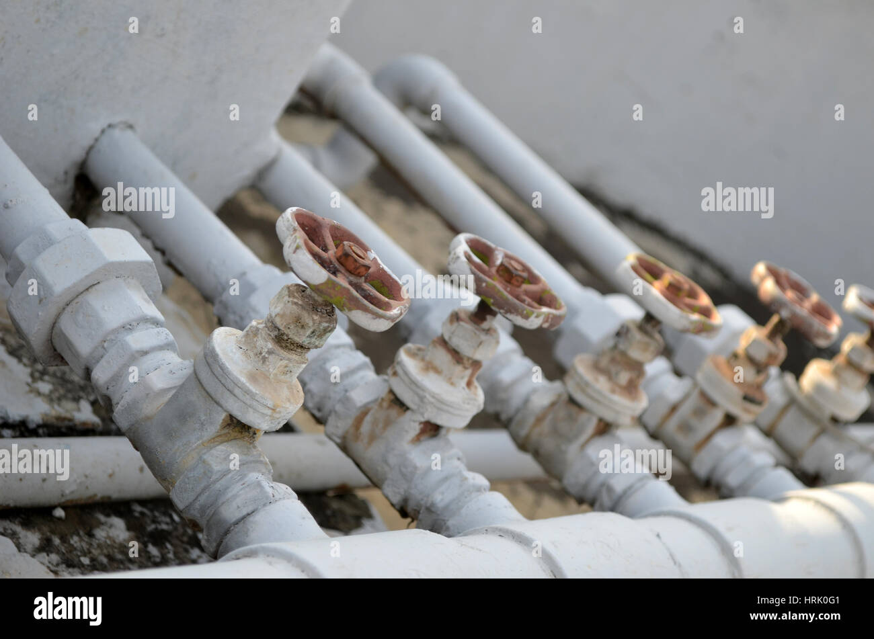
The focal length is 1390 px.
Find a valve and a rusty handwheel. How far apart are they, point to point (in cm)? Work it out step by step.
Valve: at (472, 332), depth ≈ 68.7 cm
Rusty handwheel: at (341, 268), depth ≈ 58.3 cm
Gap in the image plane ≈ 6.4 cm
Depth gap = 68.7 − 58.3 = 10.4 cm
Distance = √(gap in the image plane² + depth gap²) = √(6.4² + 10.4²) = 12.2 cm
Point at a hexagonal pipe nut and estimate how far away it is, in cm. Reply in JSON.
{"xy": [73, 281], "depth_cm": 62.5}
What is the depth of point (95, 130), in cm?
78.2
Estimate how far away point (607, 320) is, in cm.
91.0
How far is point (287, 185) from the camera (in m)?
0.912
